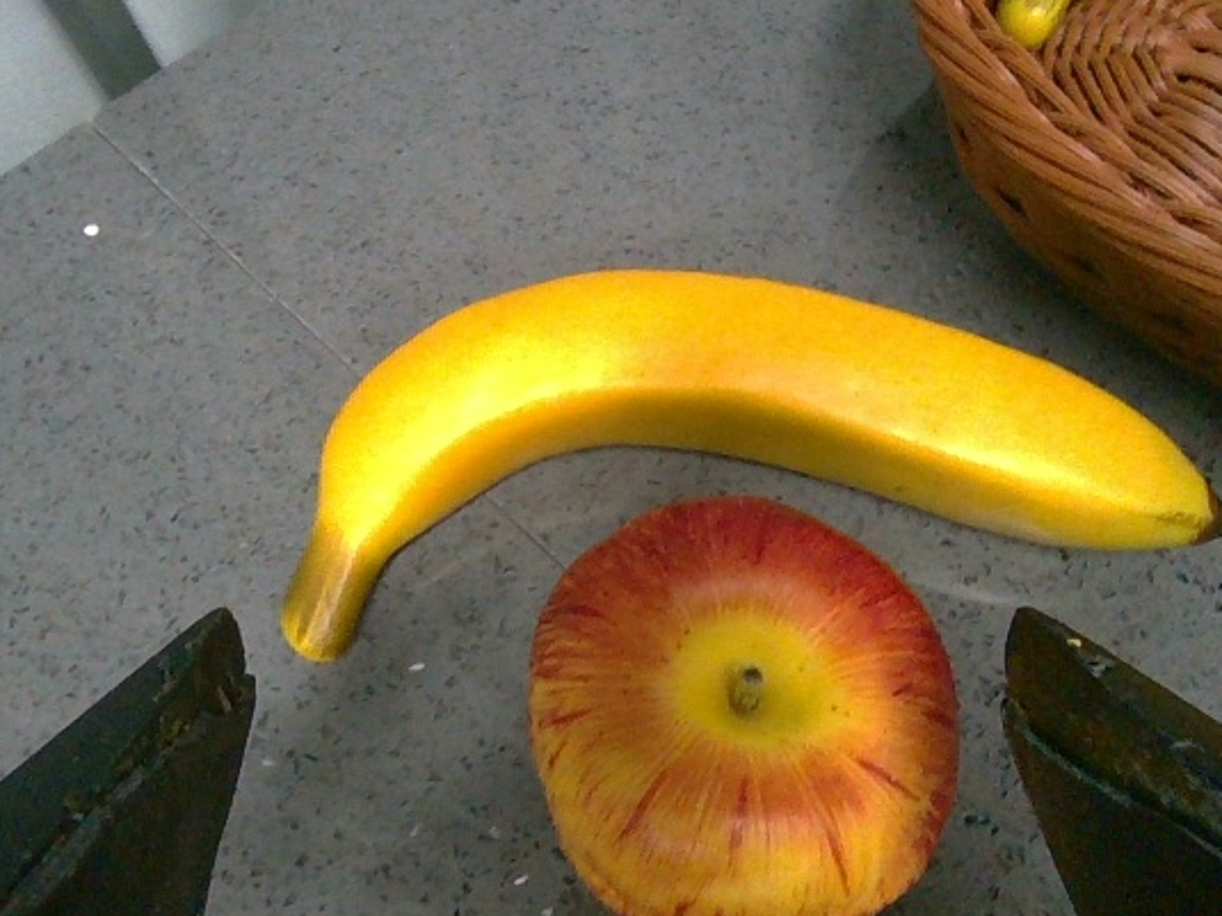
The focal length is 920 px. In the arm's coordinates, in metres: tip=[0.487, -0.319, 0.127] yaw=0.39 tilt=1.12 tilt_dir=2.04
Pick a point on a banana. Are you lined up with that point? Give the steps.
Banana: pixel (812, 382)
Spot straight below the gripper: (621, 716)
Gap right in the picture ≈ 0.042 m
Gap up in the picture ≈ 0.077 m
Picture right, in the arm's axes = (cos(yaw), sin(yaw)) = (cos(0.39), sin(0.39)) = (0.925, 0.380)
Picture up, in the arm's axes = (-sin(yaw), cos(yaw)) = (-0.380, 0.925)
Move = gap right * picture right + gap up * picture up = 0.042 * (0.925, 0.380) + 0.077 * (-0.380, 0.925) = (0.010, 0.087) m
Target = tip + move = (0.487, -0.319) + (0.010, 0.087) = (0.497, -0.232) m
Distance to move = sqrt(0.010^2 + 0.087^2) = 0.088 m
Lined up (within 0.02 m)? 0.088 >= 0.02, so no
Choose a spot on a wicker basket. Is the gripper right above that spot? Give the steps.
Wicker basket: pixel (1106, 142)
Spot straight below the gripper: (621, 716)
Gap right in the picture ≈ 0.101 m
Gap up in the picture ≈ 0.108 m
Picture right, in the arm's axes = (cos(yaw), sin(yaw)) = (cos(0.39), sin(0.39)) = (0.925, 0.380)
Picture up, in the arm's axes = (-sin(yaw), cos(yaw)) = (-0.380, 0.925)
Move = gap right * picture right + gap up * picture up = 0.101 * (0.925, 0.380) + 0.108 * (-0.380, 0.925) = (0.052, 0.138) m
Target = tip + move = (0.487, -0.319) + (0.052, 0.138) = (0.539, -0.181) m
Distance to move = sqrt(0.052^2 + 0.138^2) = 0.147 m
Lined up (within 0.02 m)? 0.147 >= 0.02, so no
